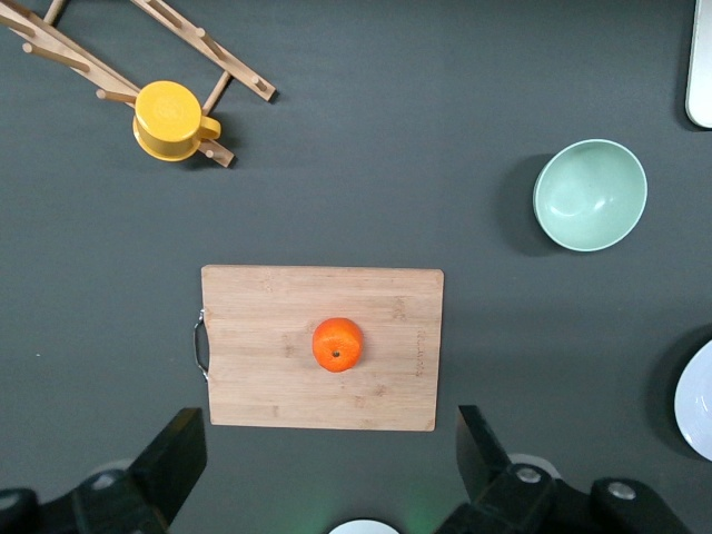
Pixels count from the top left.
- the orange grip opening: 6.3 centimeters
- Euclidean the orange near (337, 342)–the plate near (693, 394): 50.4 centimeters
